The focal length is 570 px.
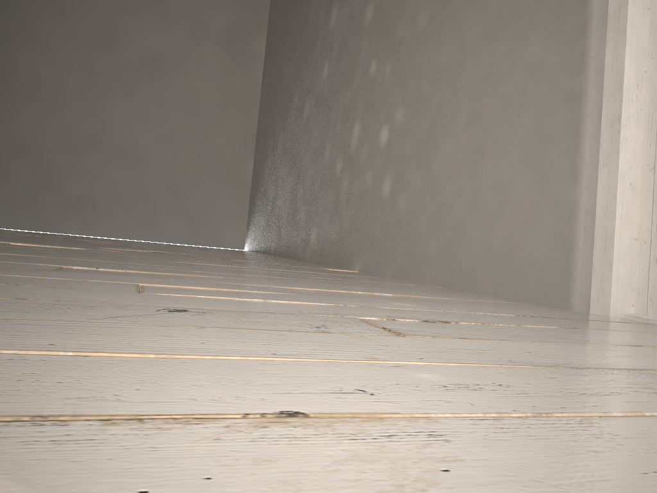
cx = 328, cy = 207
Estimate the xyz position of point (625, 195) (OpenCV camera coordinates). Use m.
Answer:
(0.71, -0.03, 1.36)

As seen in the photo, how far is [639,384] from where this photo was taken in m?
0.53

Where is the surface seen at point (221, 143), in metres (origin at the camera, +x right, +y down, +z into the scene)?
(-1.04, -0.63, 5.54)

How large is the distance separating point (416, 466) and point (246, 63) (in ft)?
18.6

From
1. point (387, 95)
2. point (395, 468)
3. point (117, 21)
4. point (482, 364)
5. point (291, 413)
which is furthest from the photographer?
point (117, 21)

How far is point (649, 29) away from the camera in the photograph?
1.40m

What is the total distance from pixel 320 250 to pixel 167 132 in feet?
8.94

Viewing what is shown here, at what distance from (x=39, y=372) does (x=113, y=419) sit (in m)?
0.11

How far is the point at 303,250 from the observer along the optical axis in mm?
3632

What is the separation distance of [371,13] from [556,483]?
9.52 feet

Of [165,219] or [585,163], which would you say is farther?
[165,219]

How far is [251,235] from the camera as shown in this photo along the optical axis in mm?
5274

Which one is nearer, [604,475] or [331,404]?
[604,475]

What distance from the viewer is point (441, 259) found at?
6.56ft

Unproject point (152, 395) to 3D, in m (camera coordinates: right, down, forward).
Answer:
(-0.11, 0.11, 0.35)

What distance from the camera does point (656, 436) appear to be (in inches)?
14.2

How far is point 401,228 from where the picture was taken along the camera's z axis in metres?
2.32

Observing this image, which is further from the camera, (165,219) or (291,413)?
(165,219)

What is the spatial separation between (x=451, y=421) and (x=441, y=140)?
1.82 metres

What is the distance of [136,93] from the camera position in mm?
5301

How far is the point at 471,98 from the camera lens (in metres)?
1.93

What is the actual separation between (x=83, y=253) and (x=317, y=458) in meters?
1.94

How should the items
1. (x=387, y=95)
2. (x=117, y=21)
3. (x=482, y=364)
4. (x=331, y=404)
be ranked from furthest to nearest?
(x=117, y=21) → (x=387, y=95) → (x=482, y=364) → (x=331, y=404)
